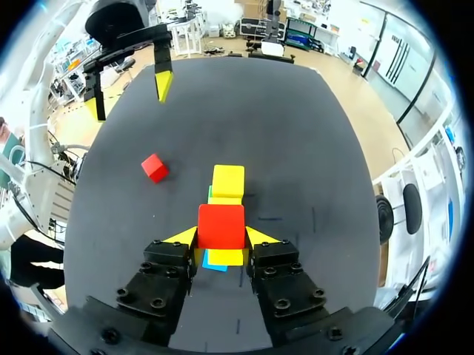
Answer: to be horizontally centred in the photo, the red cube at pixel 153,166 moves right.
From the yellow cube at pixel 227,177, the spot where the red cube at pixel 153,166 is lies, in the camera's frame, 11.5 cm left, 1.4 cm up and 7.5 cm forward.
